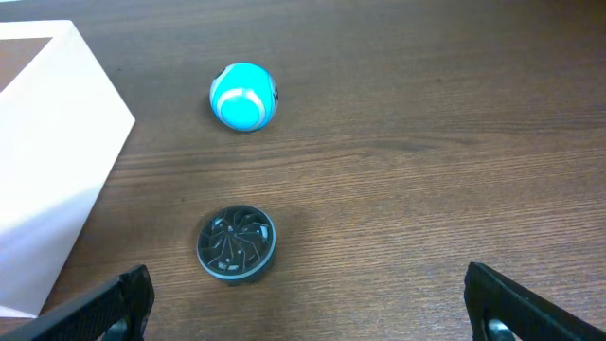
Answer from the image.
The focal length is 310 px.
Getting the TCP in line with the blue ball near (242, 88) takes 0.048 metres left and 0.027 metres up.
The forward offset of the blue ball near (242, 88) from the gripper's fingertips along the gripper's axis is 0.185 metres.
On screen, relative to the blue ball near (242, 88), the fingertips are lower.
